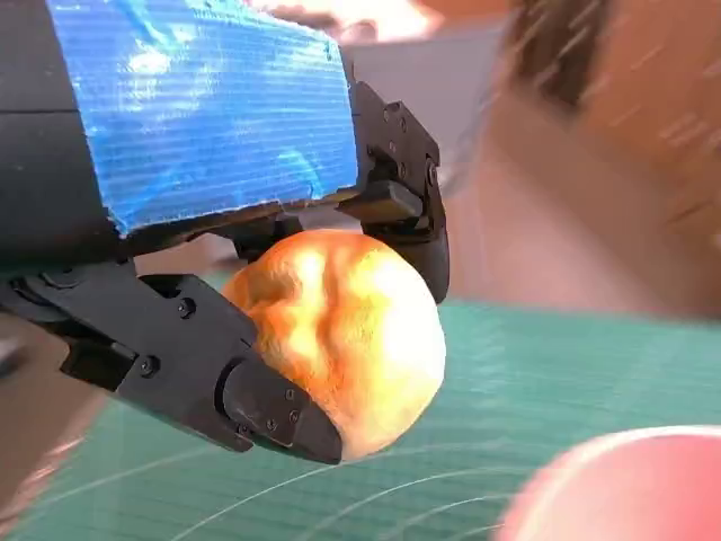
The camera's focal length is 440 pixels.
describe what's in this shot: A black robot gripper with blue tape on it holds a round orange-and-cream object over a green mat, with a pink rounded container at the lower right and a blurry background.
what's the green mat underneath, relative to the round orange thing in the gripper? The green mat is below the round orange object, which the gripper is holding above it.
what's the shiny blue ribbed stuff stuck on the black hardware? blue tape
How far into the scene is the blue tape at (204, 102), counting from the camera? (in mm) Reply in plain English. The scene depth at the blue tape at (204, 102) is 61 mm.
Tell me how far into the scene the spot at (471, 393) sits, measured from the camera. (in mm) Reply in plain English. The scene depth at the spot at (471, 393) is 302 mm.
